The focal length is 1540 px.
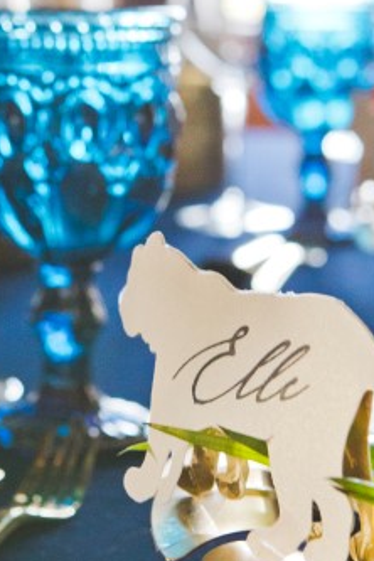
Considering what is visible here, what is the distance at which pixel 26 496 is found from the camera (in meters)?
0.61

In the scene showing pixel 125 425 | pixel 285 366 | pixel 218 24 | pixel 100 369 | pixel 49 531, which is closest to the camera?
pixel 285 366

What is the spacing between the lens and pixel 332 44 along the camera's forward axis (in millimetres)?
1170

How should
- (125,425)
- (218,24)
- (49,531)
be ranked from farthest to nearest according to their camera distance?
(218,24) > (125,425) > (49,531)

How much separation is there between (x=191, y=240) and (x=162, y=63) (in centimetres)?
56

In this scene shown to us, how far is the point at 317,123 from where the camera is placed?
1223mm

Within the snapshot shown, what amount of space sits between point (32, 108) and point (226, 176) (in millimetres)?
864

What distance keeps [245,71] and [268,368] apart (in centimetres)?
94

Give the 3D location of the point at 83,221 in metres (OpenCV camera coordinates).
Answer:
(-0.05, -0.03, 0.68)

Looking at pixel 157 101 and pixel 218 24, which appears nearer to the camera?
pixel 157 101

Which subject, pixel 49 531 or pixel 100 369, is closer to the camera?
pixel 49 531

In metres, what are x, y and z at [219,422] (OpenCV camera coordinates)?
(0.01, 0.04, 0.45)

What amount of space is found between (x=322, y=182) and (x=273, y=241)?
7 cm

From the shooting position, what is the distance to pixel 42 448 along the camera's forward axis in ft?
2.15

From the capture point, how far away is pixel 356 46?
3.85ft

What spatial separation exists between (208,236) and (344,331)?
0.82m

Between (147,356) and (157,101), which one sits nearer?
(157,101)

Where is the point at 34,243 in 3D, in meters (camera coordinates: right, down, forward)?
(-0.07, -0.02, 0.69)

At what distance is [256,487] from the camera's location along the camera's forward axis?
48cm

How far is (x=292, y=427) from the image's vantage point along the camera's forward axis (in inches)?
17.2

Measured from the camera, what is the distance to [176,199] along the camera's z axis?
4.63 feet

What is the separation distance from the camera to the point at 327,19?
1162mm

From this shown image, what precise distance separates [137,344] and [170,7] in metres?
0.29
